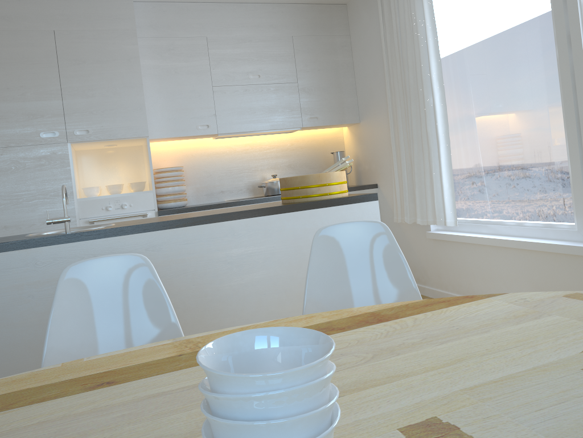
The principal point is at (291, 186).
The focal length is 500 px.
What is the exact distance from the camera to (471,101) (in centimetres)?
354

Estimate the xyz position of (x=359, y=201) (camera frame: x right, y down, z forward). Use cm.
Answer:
(35, 7, 262)

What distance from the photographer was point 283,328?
624 mm

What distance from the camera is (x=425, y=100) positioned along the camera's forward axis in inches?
146

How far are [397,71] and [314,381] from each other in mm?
3805

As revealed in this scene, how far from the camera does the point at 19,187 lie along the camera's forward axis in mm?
3694

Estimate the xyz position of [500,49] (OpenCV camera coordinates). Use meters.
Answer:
(1.34, -0.88, 3.23)

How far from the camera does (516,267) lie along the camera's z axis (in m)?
3.18

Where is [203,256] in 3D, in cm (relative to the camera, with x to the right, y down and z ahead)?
(-41, 32, 234)

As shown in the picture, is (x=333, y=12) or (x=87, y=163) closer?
(x=87, y=163)

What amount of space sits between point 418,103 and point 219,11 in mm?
1941

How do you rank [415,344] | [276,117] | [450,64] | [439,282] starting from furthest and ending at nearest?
[276,117], [439,282], [450,64], [415,344]

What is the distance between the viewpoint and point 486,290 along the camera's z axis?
347 cm

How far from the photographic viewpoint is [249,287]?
241 cm

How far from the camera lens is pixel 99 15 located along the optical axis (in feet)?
12.8

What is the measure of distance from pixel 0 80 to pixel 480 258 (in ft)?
12.0

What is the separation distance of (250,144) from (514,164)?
2.50m

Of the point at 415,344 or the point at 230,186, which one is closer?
the point at 415,344

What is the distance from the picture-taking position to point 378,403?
0.73 metres

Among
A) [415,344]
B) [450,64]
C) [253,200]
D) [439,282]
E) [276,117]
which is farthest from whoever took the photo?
[276,117]

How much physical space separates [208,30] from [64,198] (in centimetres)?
264

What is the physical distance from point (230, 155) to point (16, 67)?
1.92 metres

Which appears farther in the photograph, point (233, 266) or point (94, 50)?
point (94, 50)
